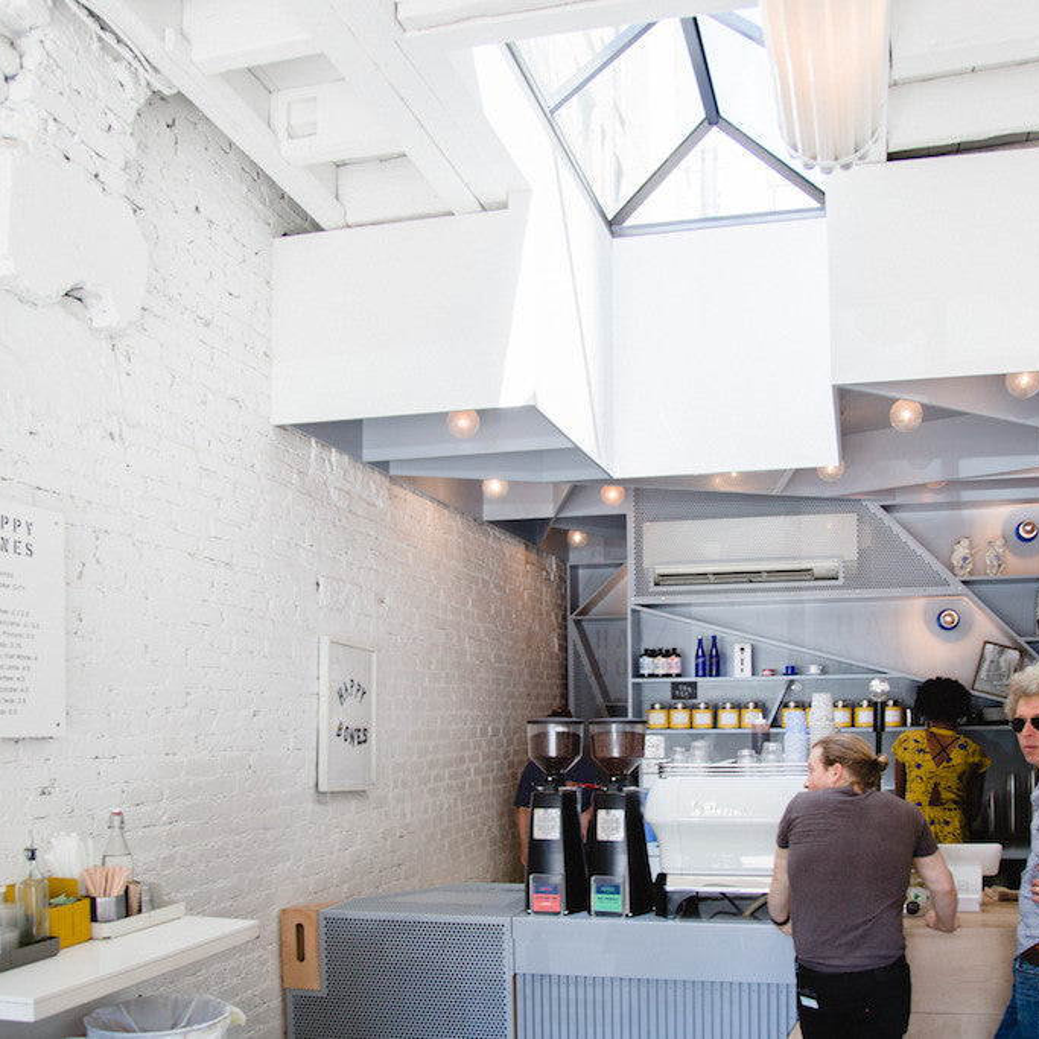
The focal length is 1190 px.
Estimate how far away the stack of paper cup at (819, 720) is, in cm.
665.6
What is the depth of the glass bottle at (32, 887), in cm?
315.0
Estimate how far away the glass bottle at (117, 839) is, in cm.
356.4
